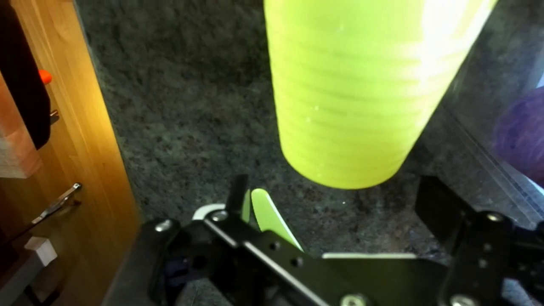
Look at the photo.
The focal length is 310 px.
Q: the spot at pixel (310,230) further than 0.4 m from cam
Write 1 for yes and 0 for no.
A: 0
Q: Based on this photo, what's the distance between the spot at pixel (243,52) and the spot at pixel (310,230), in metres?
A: 0.132
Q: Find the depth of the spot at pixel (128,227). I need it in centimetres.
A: 161.8
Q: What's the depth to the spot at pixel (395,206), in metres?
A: 0.206
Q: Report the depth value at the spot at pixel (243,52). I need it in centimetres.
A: 15.9
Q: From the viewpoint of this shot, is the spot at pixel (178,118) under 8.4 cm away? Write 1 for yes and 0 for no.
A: 0
